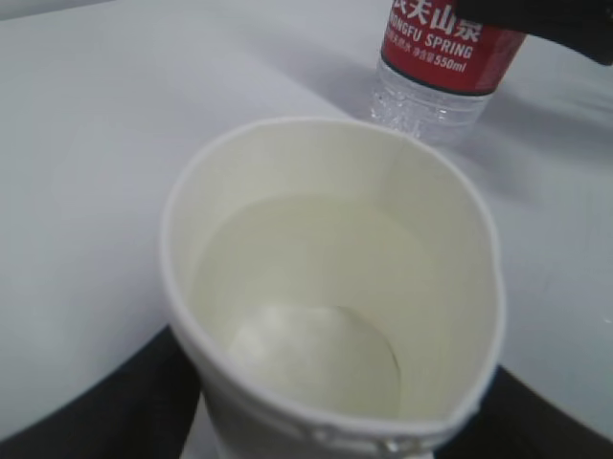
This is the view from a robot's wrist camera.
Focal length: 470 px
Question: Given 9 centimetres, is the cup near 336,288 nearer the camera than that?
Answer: no

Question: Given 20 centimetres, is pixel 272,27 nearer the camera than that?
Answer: no

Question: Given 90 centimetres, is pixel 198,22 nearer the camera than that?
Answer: yes

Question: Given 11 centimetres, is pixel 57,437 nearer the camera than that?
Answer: yes

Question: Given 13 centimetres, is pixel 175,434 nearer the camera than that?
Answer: yes

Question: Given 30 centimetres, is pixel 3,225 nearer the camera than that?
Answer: yes

